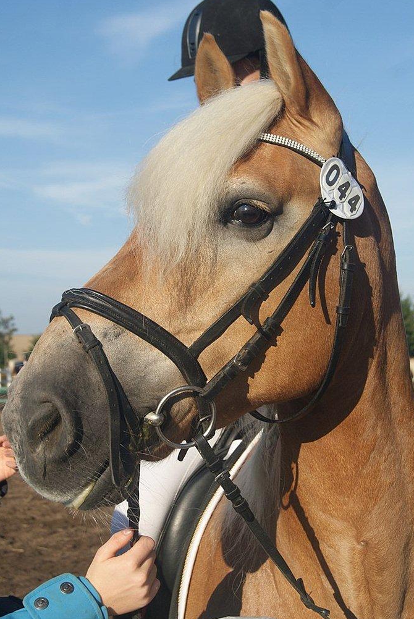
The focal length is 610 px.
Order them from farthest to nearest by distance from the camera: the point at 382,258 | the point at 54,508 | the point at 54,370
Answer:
the point at 54,508
the point at 382,258
the point at 54,370

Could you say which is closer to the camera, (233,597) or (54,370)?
(54,370)

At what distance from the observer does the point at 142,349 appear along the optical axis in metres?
1.72

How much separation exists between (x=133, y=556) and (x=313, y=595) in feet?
2.28

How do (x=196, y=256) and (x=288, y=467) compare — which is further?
(x=288, y=467)

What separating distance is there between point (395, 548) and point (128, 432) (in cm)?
92

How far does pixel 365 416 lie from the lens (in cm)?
194

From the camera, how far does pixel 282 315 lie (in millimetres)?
1787

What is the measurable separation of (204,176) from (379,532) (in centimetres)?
121

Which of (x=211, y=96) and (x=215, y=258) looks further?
(x=211, y=96)

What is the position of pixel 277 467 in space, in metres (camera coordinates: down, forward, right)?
(0.57, 2.19, 0.25)

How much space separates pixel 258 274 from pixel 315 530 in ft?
2.86

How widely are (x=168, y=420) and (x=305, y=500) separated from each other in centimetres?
59

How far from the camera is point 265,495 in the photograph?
7.24ft

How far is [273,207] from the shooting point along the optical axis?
1.81 m

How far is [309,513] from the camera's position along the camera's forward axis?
2.00m

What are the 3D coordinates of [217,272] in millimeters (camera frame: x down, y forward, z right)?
(-107, 1773, 31)

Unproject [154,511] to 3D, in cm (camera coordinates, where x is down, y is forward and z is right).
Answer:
(89, 269, -23)

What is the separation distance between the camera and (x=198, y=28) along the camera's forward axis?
4034 millimetres

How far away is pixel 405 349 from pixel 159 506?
1315 millimetres

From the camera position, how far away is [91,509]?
1.76 m

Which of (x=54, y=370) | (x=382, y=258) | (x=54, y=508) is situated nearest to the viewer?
(x=54, y=370)

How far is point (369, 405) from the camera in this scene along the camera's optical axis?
1.95 metres
